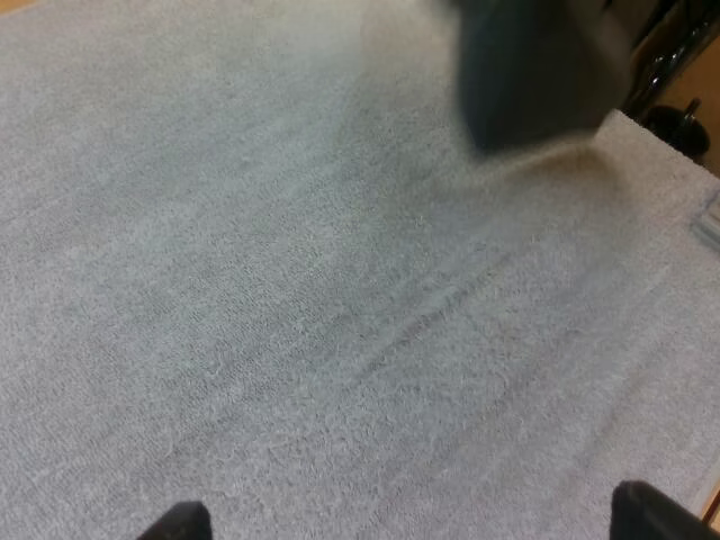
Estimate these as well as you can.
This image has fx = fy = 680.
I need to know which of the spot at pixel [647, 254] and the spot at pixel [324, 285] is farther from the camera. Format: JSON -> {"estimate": "spot at pixel [647, 254]"}
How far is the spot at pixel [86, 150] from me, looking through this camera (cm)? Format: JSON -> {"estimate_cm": 46.3}
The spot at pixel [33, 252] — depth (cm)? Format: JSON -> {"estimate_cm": 41.9}
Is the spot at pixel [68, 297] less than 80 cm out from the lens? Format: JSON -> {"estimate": true}
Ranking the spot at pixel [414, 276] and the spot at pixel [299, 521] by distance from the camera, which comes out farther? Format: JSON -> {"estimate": "spot at pixel [414, 276]"}
